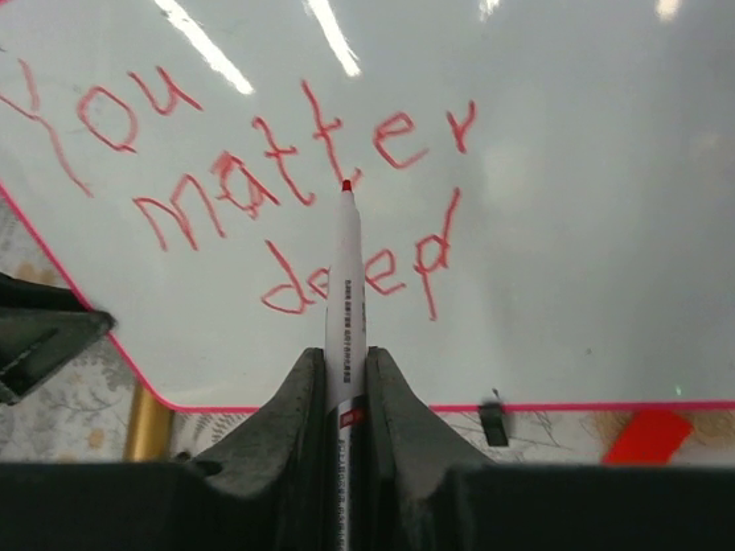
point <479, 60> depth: 228 mm.
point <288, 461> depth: 76 mm.
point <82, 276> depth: 388 mm.
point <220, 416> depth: 458 mm.
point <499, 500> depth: 34 mm.
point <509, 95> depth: 233 mm.
